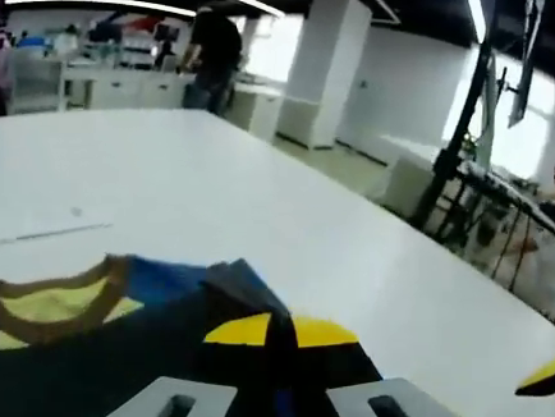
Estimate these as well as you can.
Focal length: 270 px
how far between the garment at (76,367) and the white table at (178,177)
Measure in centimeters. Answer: Taking depth into account, the garment at (76,367) and the white table at (178,177) are 32 centimeters apart.
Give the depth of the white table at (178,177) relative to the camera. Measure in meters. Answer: The distance from the camera to the white table at (178,177) is 0.39 meters.
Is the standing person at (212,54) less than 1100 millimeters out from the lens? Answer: Nope
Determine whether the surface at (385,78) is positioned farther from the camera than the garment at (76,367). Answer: Yep
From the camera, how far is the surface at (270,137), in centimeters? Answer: The z-distance from the camera to the surface at (270,137) is 301 centimeters.
